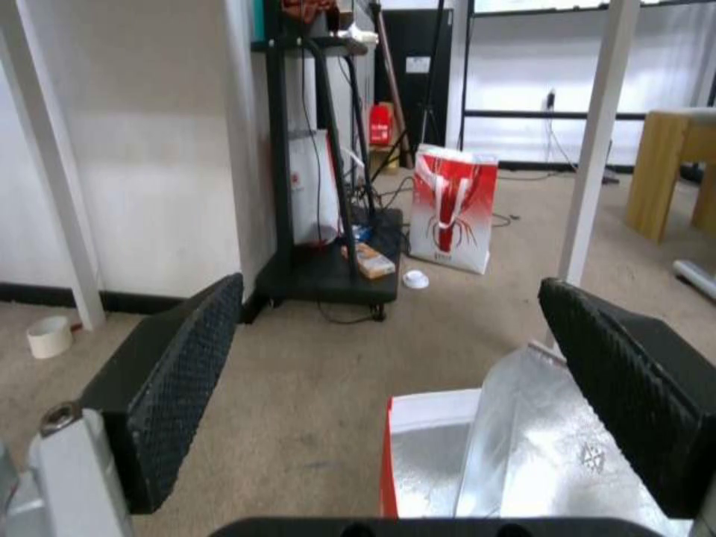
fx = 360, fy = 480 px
Measured from the camera, pixel (577, 463) is 355 mm away.
distance from pixel (523, 333) to pixel (577, 463) is roughly 690 mm
Measured in 3D, the distance from pixel (268, 292) to pixel (42, 119) is 610 mm.
Of pixel (415, 115) and pixel (268, 292), the lower depth value goes to pixel (268, 292).
